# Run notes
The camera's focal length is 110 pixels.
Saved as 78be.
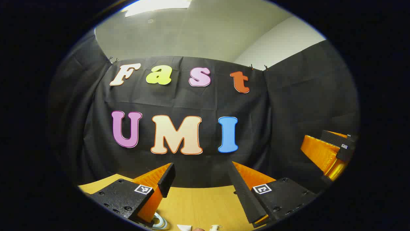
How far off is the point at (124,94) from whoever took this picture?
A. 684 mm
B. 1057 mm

A. 684 mm

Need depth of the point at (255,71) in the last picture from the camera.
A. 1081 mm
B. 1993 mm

A. 1081 mm

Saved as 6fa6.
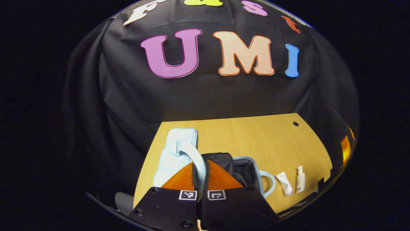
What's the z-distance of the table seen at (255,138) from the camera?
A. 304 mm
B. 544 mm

B. 544 mm

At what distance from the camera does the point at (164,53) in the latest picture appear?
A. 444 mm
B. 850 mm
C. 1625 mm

A. 444 mm

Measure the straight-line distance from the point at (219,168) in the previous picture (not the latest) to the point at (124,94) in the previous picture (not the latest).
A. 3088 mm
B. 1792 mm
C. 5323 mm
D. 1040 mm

D. 1040 mm

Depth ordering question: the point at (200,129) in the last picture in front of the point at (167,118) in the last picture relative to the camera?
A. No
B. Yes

B. Yes

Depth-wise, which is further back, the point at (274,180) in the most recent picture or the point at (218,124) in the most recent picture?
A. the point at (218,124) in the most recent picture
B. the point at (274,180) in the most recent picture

A. the point at (218,124) in the most recent picture

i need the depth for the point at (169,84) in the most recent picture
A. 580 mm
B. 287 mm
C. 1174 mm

A. 580 mm

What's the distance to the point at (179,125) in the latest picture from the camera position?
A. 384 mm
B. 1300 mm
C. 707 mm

C. 707 mm

